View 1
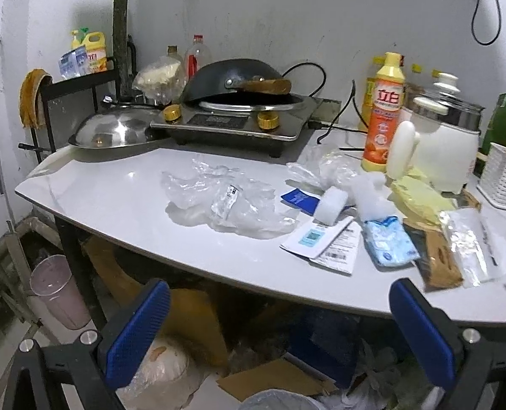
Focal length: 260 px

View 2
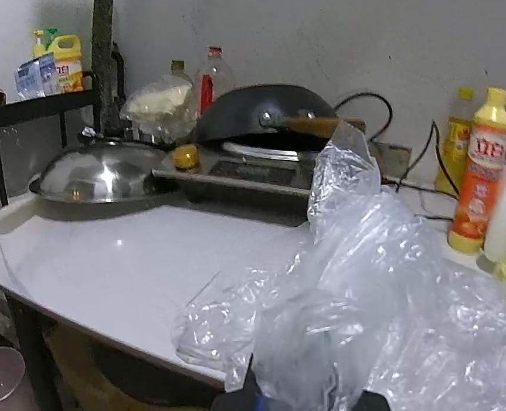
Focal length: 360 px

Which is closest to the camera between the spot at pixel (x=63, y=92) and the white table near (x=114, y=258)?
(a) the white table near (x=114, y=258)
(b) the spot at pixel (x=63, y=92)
(a)

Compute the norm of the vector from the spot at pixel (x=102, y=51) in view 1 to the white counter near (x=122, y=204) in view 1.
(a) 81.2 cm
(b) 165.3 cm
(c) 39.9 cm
(a)

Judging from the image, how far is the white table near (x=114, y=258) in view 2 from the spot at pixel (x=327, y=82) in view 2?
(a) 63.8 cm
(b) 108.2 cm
(a)

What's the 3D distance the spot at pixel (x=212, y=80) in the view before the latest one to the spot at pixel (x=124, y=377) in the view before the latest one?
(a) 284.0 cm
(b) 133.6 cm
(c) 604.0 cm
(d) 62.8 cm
(d)

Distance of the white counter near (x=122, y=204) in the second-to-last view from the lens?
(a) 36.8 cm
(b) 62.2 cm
(a)

